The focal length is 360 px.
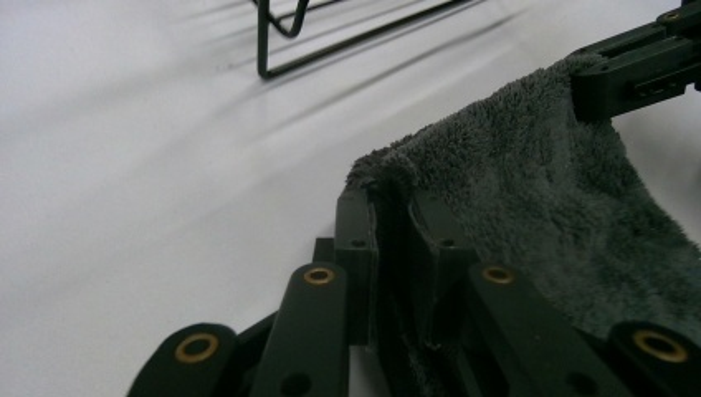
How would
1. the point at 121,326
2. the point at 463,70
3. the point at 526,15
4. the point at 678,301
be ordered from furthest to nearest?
the point at 526,15 → the point at 463,70 → the point at 678,301 → the point at 121,326

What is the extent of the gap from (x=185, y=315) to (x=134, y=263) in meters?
0.026

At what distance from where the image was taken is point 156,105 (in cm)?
15.3

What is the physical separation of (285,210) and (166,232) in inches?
1.75

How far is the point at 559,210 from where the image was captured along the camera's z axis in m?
0.152

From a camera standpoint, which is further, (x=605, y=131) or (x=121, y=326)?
(x=605, y=131)

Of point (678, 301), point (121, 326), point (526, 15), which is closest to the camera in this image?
point (121, 326)

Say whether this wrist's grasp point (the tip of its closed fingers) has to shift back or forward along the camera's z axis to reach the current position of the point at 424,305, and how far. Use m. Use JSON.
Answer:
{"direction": "back", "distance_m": 0.034}

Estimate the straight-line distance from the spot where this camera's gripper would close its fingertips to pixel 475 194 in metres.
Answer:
0.041

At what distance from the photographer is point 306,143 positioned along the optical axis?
0.164 m

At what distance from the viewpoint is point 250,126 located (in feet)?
0.525

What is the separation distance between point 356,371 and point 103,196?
110 mm

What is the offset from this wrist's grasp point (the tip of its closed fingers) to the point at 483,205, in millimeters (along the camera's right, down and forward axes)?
(40, -5, 21)

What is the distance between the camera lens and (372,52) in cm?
20.2

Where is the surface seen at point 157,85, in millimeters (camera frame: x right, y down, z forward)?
(-85, -50, 157)

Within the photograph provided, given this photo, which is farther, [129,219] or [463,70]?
[463,70]

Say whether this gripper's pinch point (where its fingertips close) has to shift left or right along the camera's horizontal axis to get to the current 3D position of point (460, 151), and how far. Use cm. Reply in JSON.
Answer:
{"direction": "right", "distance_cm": 2.8}

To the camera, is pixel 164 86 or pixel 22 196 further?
pixel 164 86

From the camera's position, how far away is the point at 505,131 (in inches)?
5.34

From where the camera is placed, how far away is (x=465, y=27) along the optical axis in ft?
0.777

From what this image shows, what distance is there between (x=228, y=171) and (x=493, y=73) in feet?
0.561

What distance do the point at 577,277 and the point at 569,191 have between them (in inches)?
1.51

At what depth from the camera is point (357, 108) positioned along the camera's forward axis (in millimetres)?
181

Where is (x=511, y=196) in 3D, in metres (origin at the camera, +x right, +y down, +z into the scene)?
(0.064, -0.001, 0.143)

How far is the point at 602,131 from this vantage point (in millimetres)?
159

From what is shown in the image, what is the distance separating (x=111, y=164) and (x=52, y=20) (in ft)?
0.261

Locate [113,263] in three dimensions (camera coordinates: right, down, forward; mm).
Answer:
(-81, 22, 122)
